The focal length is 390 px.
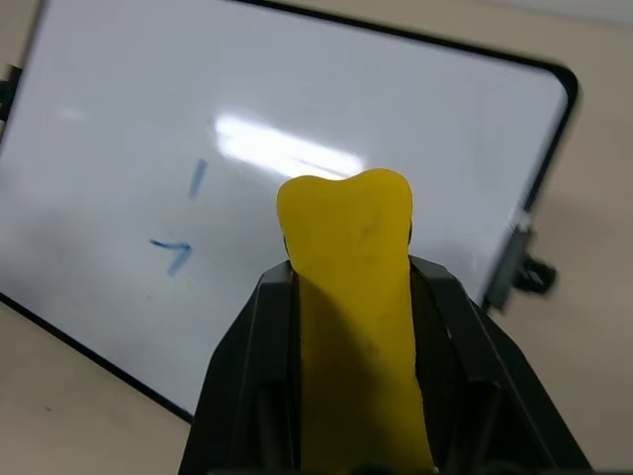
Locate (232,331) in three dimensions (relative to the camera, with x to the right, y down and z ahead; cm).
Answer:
(-1.5, 1.8, 7.3)

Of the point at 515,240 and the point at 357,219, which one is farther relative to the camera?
the point at 515,240

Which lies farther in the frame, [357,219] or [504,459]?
[357,219]

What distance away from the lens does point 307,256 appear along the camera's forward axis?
0.09 metres

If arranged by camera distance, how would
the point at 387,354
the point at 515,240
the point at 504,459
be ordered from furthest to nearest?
the point at 515,240 → the point at 387,354 → the point at 504,459

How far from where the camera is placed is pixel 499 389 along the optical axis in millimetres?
61

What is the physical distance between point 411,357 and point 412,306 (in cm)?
1.1

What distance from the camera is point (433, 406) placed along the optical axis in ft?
0.24

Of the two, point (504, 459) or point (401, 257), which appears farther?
point (401, 257)

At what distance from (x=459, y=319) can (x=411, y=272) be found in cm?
2.2

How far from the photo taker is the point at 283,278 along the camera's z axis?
86 millimetres

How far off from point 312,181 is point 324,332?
0.122 feet

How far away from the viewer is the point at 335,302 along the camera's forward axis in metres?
0.09

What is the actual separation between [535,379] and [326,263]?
46mm

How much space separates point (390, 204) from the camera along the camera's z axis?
0.311ft

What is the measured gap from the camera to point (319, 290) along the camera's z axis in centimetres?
8.8

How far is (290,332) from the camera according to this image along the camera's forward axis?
7.0 cm

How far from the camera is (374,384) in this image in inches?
3.27

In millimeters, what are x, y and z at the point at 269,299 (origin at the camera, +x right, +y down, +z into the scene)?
(-8, 12, 78)

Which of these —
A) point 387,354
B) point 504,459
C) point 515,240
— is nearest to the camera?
point 504,459

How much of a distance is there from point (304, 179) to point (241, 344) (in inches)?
1.84

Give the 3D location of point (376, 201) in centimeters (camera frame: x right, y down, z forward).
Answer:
(1.6, -0.9, 9.5)

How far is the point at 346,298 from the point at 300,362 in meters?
0.02
